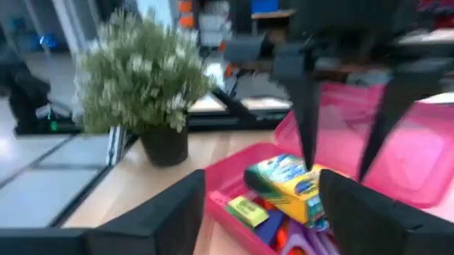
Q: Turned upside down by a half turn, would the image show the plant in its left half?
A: no
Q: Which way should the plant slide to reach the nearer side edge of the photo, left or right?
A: left
